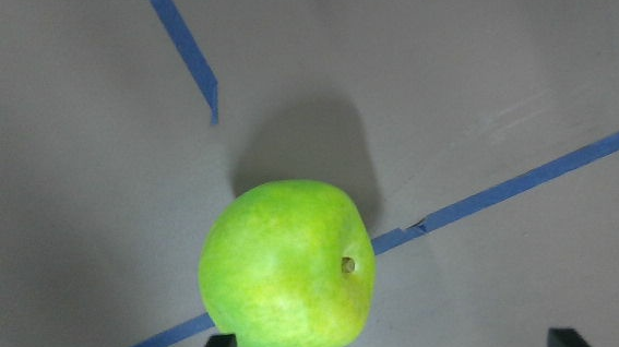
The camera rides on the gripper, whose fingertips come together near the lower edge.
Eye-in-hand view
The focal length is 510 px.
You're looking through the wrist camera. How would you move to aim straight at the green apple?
Roughly 38 mm to the left and 8 mm up.
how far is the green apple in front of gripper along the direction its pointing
Roughly 49 mm.
